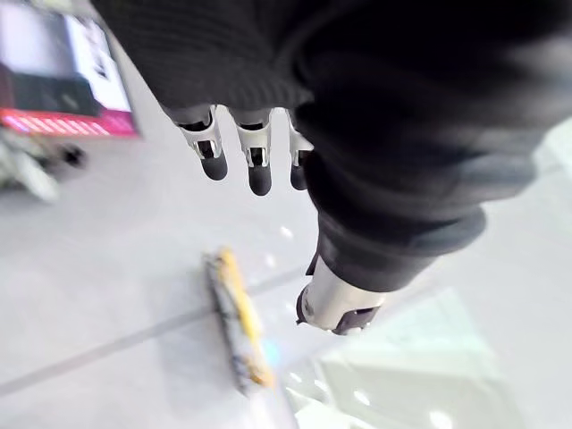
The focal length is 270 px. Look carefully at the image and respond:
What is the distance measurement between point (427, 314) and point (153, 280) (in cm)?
71.1

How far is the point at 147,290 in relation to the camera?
563mm

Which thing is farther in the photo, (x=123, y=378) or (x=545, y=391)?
(x=545, y=391)

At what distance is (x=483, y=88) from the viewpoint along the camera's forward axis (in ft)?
0.148

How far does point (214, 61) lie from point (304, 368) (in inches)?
24.85

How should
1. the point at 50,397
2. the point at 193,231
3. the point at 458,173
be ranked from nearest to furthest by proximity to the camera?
the point at 458,173
the point at 50,397
the point at 193,231

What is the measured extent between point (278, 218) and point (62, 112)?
48.2 centimetres

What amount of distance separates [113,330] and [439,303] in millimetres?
813

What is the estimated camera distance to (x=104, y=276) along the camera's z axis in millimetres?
546

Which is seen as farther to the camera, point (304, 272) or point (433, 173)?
point (304, 272)

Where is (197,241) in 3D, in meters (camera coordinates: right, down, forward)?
(-0.227, 0.042, 0.638)

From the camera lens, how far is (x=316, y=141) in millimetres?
75

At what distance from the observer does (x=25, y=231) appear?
53.2 cm

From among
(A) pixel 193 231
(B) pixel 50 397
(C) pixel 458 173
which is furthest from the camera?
(A) pixel 193 231

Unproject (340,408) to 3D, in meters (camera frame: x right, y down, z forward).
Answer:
(0.103, 0.403, 0.592)

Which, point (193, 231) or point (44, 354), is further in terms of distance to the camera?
point (193, 231)

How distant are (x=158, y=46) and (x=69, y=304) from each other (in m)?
0.593

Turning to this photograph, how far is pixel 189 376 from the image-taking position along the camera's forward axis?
52.9cm

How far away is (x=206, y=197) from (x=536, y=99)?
69.9cm

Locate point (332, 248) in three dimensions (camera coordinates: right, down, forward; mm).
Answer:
(22, 14, 153)

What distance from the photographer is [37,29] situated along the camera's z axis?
48.2 centimetres

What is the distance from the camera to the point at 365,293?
0.170 metres

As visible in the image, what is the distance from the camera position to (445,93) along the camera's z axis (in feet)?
0.156
